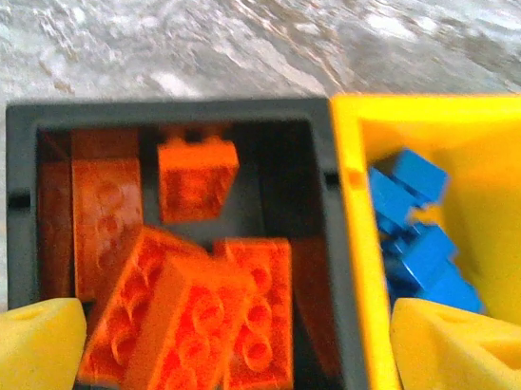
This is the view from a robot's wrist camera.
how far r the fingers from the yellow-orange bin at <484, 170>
around 18.7 centimeters

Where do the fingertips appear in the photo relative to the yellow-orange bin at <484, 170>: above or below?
below

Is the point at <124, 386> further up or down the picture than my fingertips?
down

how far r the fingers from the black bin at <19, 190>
around 8.3 centimeters

